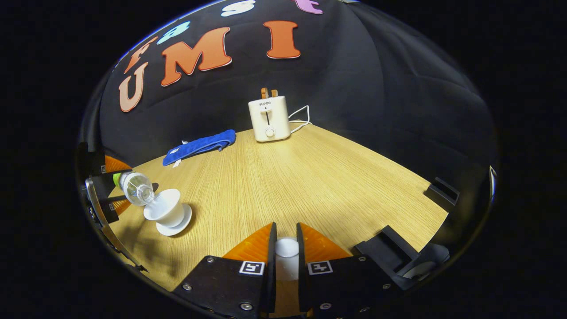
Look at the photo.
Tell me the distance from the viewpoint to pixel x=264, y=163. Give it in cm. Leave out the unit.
36.2
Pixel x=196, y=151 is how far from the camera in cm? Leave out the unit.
50.7
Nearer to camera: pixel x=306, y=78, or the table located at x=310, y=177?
table located at x=310, y=177
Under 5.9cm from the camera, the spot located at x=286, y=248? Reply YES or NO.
NO.
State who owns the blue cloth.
I can't tell from the photo who owns the blue cloth.
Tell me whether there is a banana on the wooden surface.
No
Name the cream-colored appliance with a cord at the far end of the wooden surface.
A toaster
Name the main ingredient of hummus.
Chickpeas
